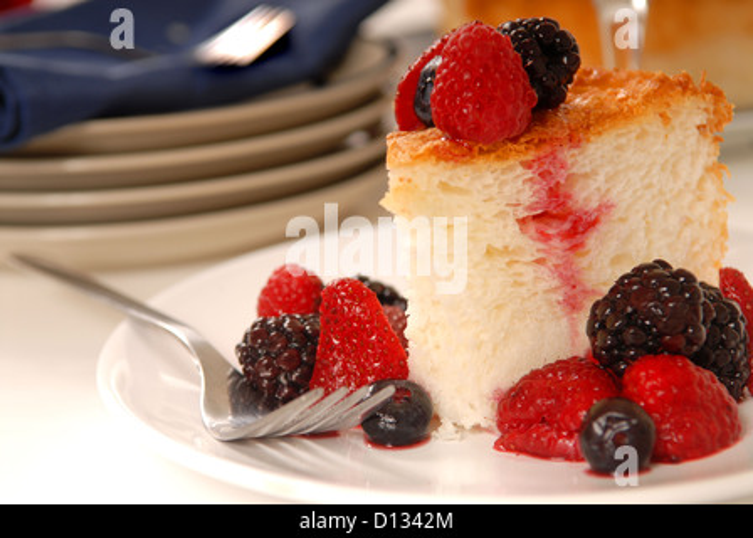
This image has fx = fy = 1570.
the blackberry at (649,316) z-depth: 29.6 cm
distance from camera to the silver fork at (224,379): 32.5 cm
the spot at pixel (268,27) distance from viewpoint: 45.1 cm
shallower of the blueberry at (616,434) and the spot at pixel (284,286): The blueberry at (616,434)
